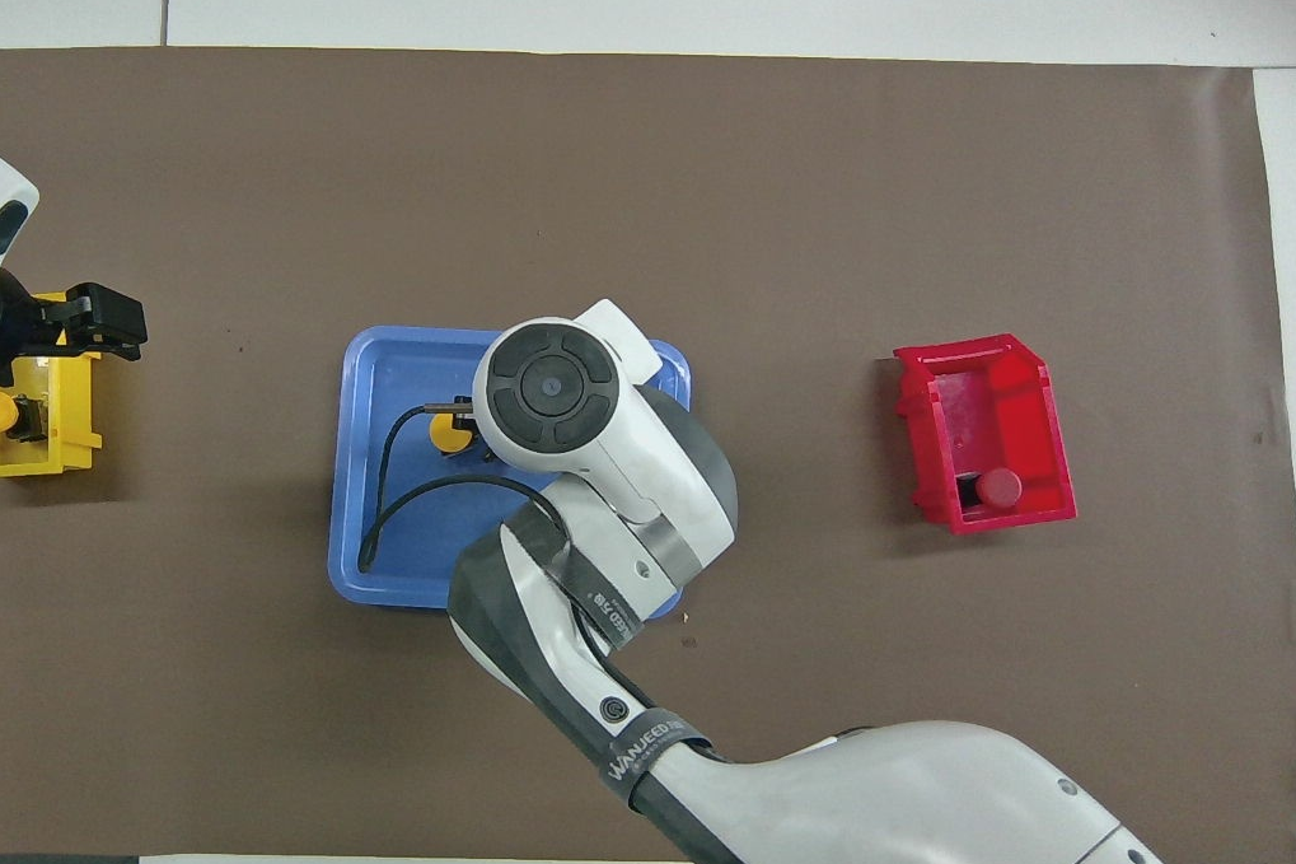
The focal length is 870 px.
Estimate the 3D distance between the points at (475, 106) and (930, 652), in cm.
70.1
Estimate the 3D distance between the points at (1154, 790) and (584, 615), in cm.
70.0
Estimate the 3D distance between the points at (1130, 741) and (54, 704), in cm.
101.0
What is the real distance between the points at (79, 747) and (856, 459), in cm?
78.8
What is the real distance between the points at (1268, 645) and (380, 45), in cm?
105.4
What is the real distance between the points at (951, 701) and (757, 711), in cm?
18.4
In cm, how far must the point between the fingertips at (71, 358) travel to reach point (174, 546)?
27.5
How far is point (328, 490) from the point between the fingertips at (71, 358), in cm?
28.4
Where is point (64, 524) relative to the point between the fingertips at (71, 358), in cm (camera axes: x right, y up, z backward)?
-12.2, -14.4, -21.9
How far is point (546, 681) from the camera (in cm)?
45.0
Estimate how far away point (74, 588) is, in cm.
83.9
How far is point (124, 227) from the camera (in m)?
0.881
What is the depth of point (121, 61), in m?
0.897
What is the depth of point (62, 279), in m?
0.876
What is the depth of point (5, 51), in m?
0.911
